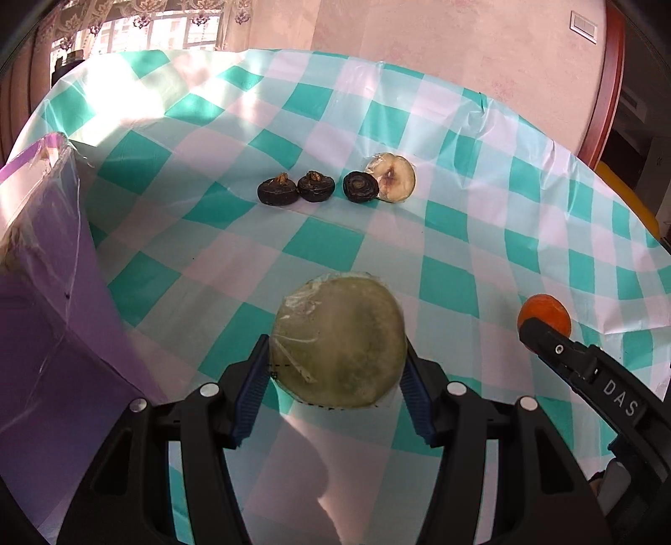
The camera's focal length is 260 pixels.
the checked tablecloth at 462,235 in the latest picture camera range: 10.6 inches
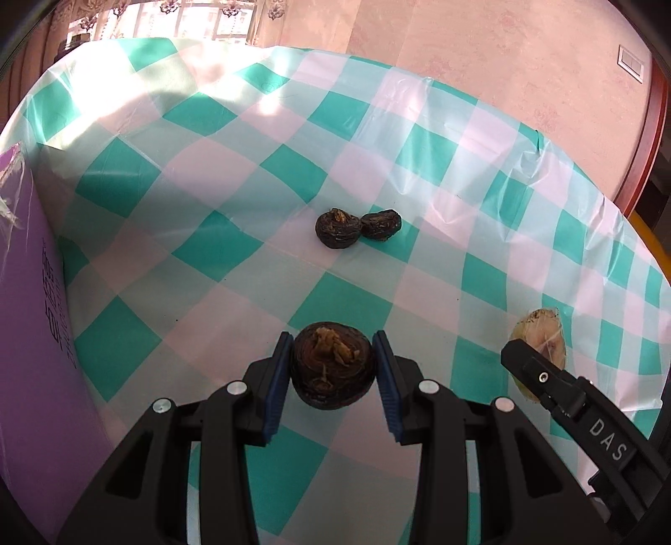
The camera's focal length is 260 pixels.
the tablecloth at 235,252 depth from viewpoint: 7.5 inches
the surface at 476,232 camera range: 10.1 inches
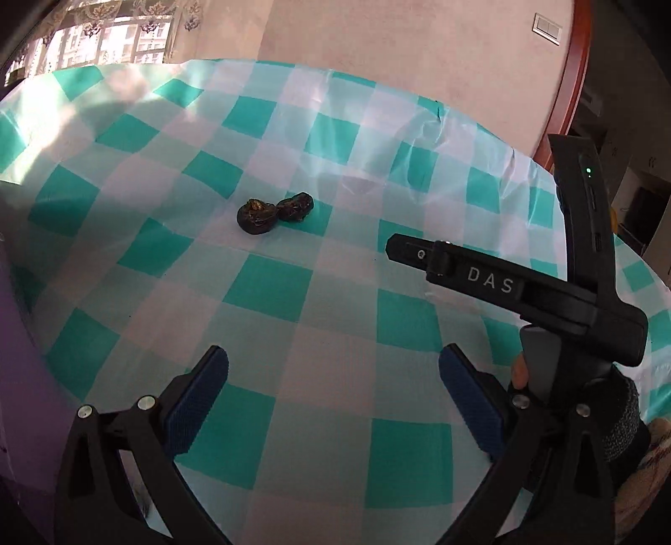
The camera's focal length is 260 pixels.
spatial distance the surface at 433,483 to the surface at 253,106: 16.0 inches
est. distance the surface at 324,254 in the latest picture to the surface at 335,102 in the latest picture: 7.7 inches
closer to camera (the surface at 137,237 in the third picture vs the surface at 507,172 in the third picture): the surface at 137,237 in the third picture
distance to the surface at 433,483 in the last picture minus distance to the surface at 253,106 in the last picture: -6.3 inches
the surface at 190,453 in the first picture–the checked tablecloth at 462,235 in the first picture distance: 11.9 inches
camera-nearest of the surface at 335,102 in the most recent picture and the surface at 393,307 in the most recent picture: the surface at 393,307 in the most recent picture
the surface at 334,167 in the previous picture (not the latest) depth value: 10.1 inches
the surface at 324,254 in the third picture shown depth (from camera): 9.3 inches
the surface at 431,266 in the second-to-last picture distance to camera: 9.2 inches
